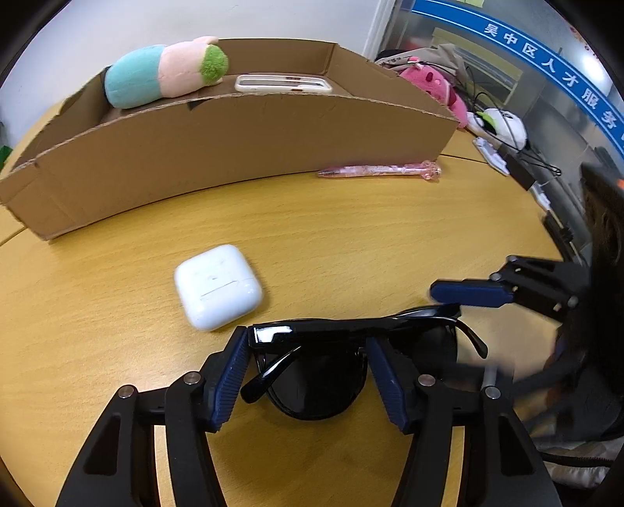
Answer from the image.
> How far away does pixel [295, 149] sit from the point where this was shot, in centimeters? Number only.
17
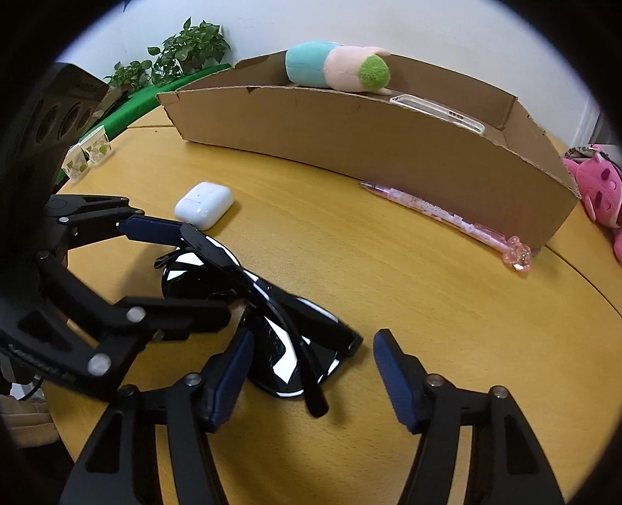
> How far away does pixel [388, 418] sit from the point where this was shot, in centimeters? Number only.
10
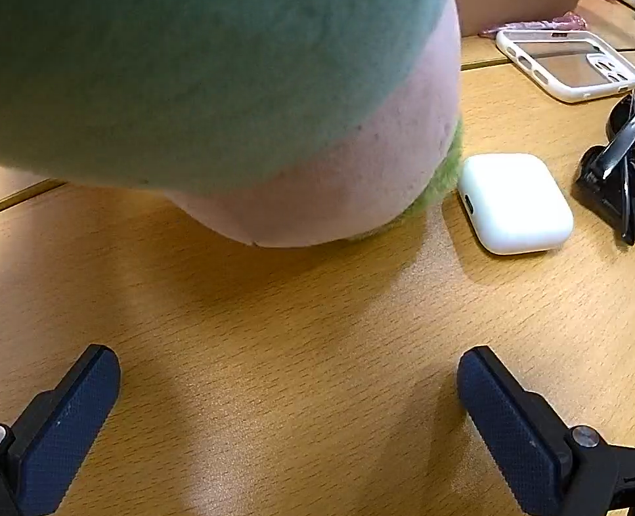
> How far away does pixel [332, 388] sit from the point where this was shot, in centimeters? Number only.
12
